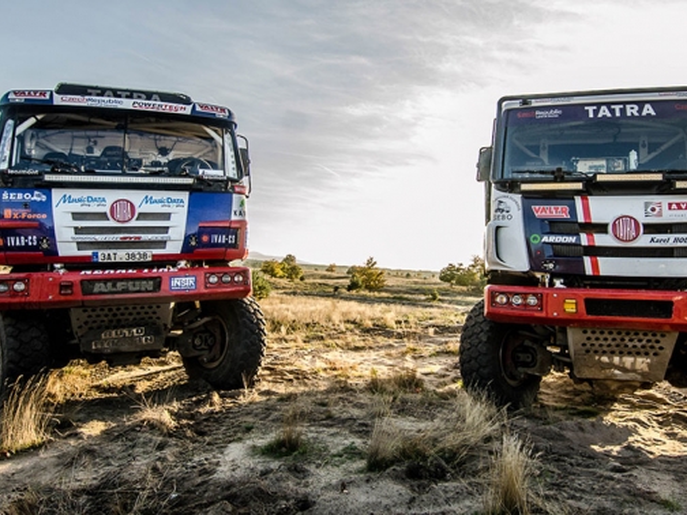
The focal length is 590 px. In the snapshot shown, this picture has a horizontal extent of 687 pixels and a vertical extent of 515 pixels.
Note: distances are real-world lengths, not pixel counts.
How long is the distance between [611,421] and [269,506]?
139 inches

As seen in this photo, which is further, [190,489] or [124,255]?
[124,255]

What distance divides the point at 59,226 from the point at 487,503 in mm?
4936

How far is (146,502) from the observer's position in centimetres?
360

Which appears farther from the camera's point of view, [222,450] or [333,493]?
[222,450]

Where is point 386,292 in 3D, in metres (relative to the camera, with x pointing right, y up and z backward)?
(2.61, -2.10, -35.35)

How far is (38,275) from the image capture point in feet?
19.1

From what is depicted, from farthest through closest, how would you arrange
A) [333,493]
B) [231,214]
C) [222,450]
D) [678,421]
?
[231,214] → [678,421] → [222,450] → [333,493]

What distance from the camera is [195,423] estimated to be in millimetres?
5509

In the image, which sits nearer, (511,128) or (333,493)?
(333,493)

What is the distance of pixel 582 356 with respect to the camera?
5.15m

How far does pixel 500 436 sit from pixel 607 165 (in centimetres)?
297

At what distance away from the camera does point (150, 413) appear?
18.2 ft

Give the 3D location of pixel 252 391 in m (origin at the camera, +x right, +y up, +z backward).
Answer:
(-1.03, -1.54, -6.78)

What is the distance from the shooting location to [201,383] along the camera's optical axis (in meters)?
7.24

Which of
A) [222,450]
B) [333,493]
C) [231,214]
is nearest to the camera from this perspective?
[333,493]

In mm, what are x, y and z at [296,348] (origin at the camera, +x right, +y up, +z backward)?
(-841, -1637, -10649)

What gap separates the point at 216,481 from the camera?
12.8ft

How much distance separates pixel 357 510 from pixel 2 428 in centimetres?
333

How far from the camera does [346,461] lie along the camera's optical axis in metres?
4.28

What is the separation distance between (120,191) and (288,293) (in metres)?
23.9

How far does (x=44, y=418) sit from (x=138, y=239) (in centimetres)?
195

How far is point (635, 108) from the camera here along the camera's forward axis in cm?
575
